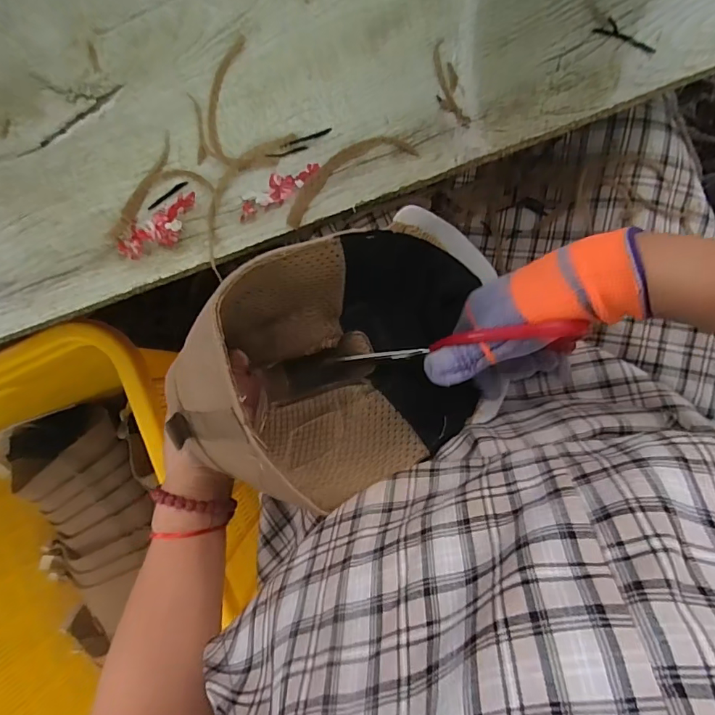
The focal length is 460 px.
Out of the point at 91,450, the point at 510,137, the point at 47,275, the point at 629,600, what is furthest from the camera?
the point at 91,450

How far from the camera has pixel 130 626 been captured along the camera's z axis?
31.3cm

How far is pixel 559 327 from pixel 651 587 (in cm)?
16.2

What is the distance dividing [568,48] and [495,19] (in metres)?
0.053

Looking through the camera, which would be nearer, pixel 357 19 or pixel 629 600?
pixel 629 600

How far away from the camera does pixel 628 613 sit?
138 mm

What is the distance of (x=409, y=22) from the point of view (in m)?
0.321

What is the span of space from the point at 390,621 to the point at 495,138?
0.299 meters

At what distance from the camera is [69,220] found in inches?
14.11

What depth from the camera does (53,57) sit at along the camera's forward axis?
358 mm

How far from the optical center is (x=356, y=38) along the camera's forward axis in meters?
0.327

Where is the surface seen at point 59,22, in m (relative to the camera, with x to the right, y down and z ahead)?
(-0.229, -0.257, 0.356)

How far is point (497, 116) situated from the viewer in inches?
12.48

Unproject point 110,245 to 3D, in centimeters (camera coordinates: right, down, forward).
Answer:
(-19.0, -8.6, 35.6)

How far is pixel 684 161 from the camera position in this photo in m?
0.345

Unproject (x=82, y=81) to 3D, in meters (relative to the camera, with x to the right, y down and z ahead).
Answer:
(-0.212, -0.213, 0.358)

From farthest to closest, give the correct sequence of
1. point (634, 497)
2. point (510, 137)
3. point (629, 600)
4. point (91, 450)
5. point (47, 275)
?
point (91, 450) → point (47, 275) → point (510, 137) → point (634, 497) → point (629, 600)

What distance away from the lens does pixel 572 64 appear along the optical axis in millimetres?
312

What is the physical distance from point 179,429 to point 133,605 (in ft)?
0.424

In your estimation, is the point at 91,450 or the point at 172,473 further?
the point at 91,450

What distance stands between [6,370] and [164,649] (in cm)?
39.8

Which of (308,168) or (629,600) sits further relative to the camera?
(308,168)

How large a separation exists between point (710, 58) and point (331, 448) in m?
0.361
